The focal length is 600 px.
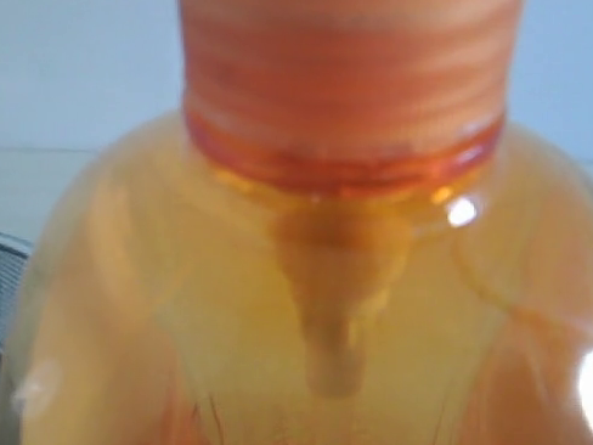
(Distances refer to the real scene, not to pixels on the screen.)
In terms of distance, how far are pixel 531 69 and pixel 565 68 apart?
0.072 ft

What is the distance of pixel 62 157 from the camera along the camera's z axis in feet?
1.52

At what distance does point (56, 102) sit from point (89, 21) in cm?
7.2

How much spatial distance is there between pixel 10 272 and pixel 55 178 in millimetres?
196

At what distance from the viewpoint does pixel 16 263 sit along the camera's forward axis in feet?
0.85

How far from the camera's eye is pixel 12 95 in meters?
0.44

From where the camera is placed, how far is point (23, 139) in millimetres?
467

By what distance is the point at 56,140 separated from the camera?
1.530ft

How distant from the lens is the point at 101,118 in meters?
0.45

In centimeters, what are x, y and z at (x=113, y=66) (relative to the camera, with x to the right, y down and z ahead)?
(-12.6, -10.8, 42.2)

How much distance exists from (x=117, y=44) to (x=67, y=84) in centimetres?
5.2

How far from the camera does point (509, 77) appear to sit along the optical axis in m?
0.41

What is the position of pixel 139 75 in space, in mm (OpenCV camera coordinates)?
(-110, -103, 426)

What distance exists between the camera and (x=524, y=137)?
0.43 metres

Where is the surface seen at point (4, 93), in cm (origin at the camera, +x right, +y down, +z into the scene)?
(-20.8, -9.3, 44.2)

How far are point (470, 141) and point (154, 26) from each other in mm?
231

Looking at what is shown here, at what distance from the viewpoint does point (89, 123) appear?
0.46 m
